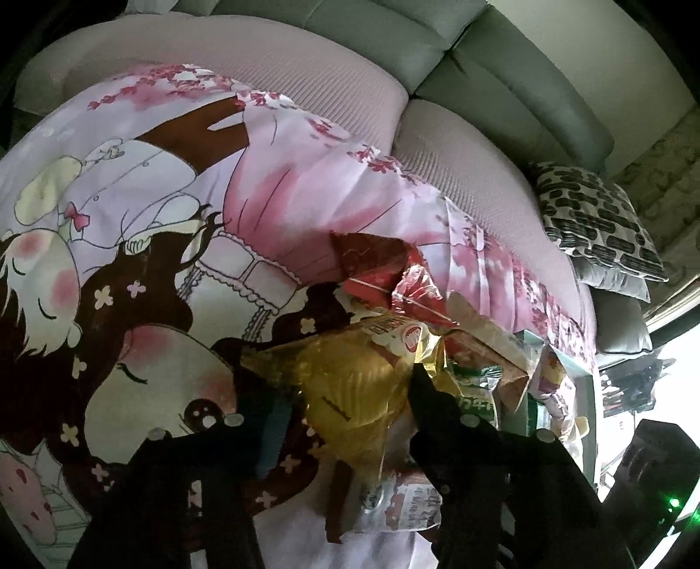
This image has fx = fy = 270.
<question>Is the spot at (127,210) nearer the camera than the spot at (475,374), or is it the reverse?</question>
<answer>The spot at (127,210).</answer>
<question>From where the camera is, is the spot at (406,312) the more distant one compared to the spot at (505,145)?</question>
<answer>No.</answer>
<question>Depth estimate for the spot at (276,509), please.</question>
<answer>About 10.4 cm.</answer>
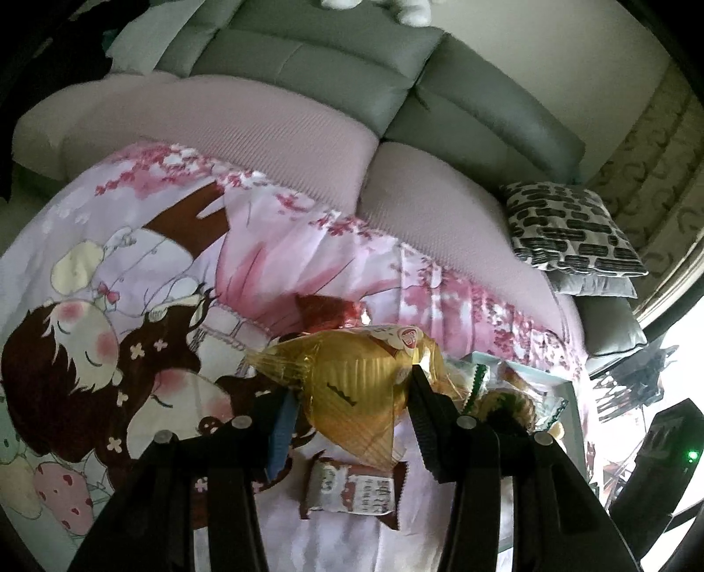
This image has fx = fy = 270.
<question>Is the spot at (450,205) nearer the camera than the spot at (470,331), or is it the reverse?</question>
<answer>The spot at (470,331).</answer>
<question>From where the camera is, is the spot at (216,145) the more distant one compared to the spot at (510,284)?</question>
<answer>No.</answer>
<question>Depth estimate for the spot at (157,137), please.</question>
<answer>About 31.5 cm.</answer>
